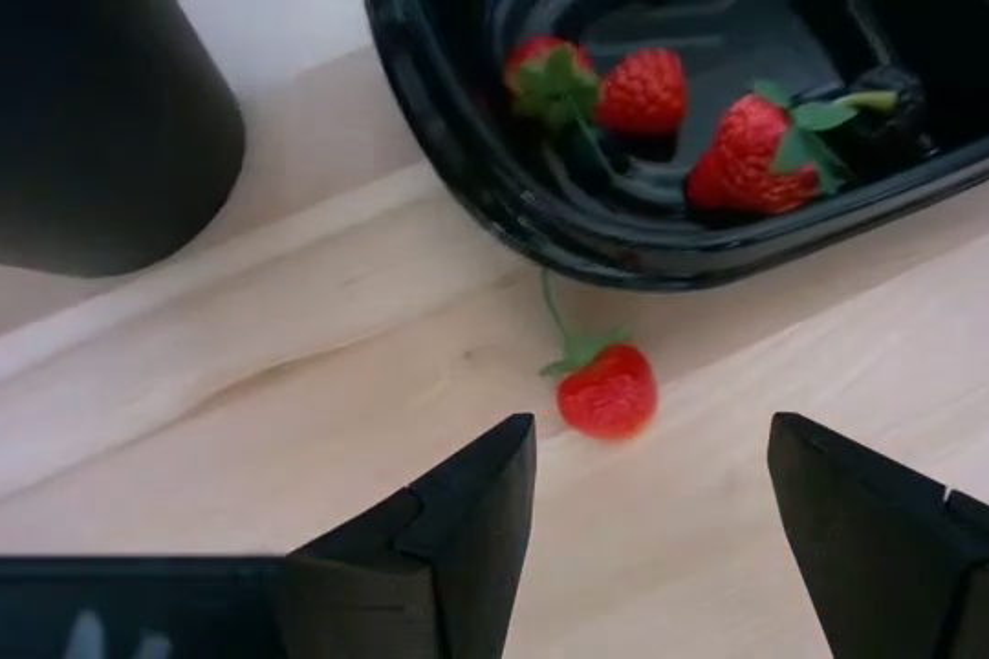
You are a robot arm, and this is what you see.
end effector to the black tray near [726, 248] axial (meters): 0.03
the black tray near [726, 248] horizontal side vs hand: right
the black tray near [726, 248] up/down offset (gripper frame) (meters; count down as positive): -0.03
